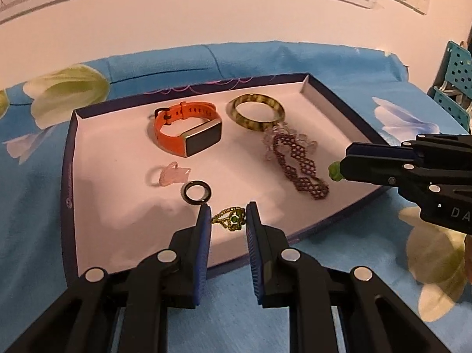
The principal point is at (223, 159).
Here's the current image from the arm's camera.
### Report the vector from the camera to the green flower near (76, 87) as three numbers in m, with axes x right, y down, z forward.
(-0.194, -0.080, 0.259)

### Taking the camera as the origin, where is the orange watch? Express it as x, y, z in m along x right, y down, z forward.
(-0.018, -0.013, 0.214)

